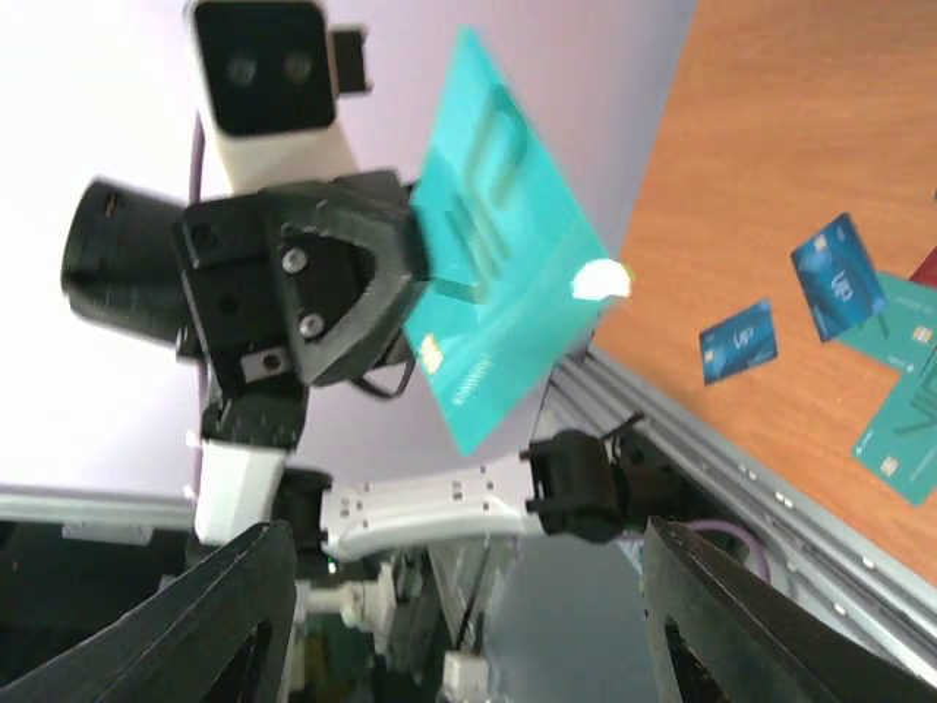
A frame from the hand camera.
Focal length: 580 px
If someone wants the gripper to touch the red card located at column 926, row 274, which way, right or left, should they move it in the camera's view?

right

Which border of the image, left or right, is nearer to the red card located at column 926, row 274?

right

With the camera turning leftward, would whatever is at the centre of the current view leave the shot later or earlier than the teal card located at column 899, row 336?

later

